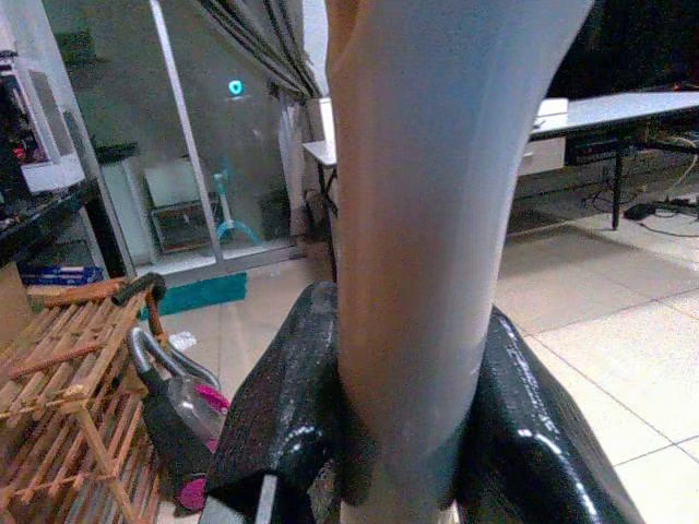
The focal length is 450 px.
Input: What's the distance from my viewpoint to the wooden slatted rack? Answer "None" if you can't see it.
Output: That's 74.8 centimeters.
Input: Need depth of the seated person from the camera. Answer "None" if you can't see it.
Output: None
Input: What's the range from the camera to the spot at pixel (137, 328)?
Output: It's about 101.8 centimeters away.
